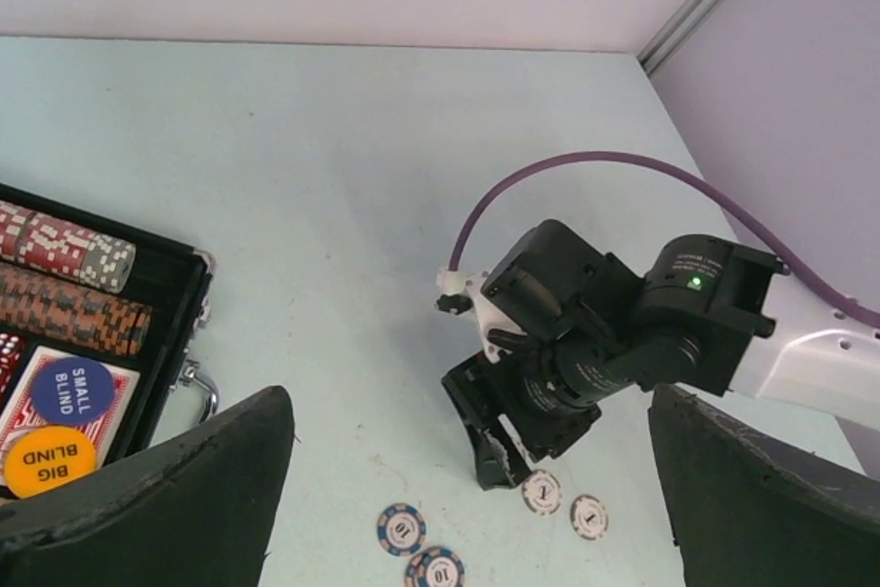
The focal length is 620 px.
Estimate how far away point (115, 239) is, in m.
0.441
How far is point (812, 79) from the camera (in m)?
0.777
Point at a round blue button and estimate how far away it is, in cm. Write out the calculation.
Pixel: (75, 384)
Edge pixels: (72, 357), (72, 424)
Size in pixels = 424 − 357 = 67 px
Physical size ≈ 4.5 cm
Distance = focal length × physical size ÷ size in pixels = 620 × 4.5 ÷ 67 = 41.6 cm
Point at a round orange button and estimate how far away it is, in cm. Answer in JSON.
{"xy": [50, 457], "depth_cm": 38.4}
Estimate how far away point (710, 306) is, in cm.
32.8
